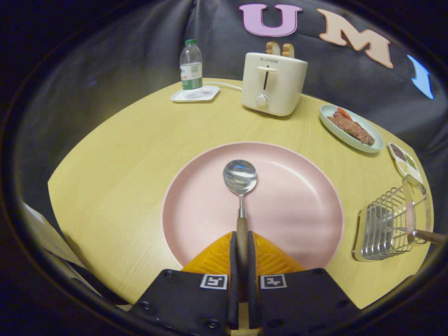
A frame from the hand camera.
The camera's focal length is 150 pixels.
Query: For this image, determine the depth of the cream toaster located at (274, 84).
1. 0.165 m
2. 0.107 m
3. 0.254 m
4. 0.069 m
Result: 3
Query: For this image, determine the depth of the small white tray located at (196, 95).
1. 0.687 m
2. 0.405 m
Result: 2
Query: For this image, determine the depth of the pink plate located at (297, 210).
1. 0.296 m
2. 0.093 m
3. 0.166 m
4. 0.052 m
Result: 3
